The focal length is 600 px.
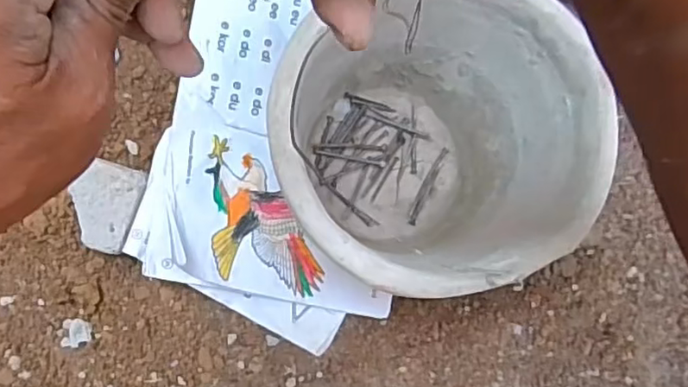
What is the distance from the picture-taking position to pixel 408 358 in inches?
22.93

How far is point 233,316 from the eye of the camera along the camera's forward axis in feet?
1.79

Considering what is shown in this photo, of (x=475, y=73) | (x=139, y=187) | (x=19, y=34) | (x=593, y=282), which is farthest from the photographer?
(x=593, y=282)

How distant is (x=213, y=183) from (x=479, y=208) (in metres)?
0.24

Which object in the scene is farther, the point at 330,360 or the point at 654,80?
the point at 330,360

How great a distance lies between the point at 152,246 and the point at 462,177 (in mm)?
304

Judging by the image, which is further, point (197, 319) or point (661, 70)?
point (197, 319)

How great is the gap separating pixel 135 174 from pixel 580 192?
0.36 metres

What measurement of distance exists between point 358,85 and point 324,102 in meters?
0.05

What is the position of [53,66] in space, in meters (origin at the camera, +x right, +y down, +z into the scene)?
(-0.093, -0.040, 0.187)

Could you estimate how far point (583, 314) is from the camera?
619 millimetres

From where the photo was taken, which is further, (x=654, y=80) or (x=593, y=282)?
(x=593, y=282)

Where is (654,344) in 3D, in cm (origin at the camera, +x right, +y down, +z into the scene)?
(31.4, 15.7, 63.7)

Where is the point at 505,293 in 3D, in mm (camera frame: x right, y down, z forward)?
(157, 101, 607)

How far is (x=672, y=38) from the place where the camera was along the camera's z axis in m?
0.22

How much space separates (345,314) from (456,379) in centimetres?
12.7

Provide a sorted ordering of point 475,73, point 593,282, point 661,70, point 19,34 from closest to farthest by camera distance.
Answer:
point 19,34 → point 661,70 → point 475,73 → point 593,282

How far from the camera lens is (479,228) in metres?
0.54

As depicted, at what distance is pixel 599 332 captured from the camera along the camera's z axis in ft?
2.03

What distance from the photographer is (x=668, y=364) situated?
63.6 centimetres

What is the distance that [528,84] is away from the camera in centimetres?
52.7

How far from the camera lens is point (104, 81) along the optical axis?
0.20 metres

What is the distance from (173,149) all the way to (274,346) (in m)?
0.20
